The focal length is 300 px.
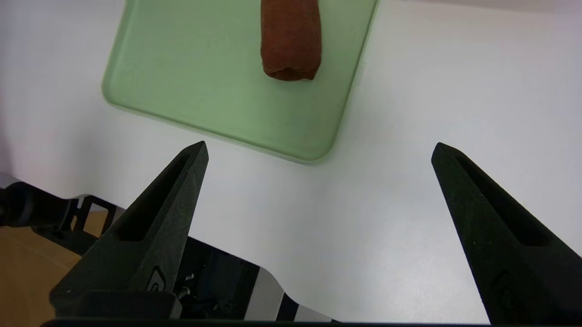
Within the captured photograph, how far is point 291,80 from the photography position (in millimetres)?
382

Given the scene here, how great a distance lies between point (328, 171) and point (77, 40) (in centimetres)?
49.3

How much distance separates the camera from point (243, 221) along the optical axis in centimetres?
38.8

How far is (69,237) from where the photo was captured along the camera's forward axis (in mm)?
608

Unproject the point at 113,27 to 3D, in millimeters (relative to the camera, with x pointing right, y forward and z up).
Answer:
(-298, 484, 228)

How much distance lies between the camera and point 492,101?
325 millimetres

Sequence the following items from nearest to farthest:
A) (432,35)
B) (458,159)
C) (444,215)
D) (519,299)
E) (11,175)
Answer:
(519,299) < (458,159) < (444,215) < (432,35) < (11,175)

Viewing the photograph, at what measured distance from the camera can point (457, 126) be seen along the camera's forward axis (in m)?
0.331

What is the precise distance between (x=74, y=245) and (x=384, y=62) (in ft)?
2.227

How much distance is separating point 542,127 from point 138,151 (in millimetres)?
516

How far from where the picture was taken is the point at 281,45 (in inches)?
12.83

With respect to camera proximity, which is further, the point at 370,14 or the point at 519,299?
the point at 370,14

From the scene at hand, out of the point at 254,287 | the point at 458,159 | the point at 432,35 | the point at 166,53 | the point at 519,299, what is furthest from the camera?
the point at 254,287

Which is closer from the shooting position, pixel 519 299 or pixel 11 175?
pixel 519 299

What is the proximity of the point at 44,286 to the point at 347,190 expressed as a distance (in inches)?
68.94

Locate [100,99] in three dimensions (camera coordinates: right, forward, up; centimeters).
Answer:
(-31.4, 47.6, 10.7)

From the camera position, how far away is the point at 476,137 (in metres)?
0.325

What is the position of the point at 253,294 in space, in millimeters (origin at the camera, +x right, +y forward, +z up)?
(-66, 491, -215)

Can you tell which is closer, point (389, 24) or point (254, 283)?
point (389, 24)

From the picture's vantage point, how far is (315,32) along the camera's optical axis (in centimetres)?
34.9

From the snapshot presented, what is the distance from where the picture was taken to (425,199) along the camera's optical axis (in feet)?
1.090

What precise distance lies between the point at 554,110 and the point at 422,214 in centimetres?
17.4

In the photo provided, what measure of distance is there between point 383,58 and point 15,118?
63.1 cm
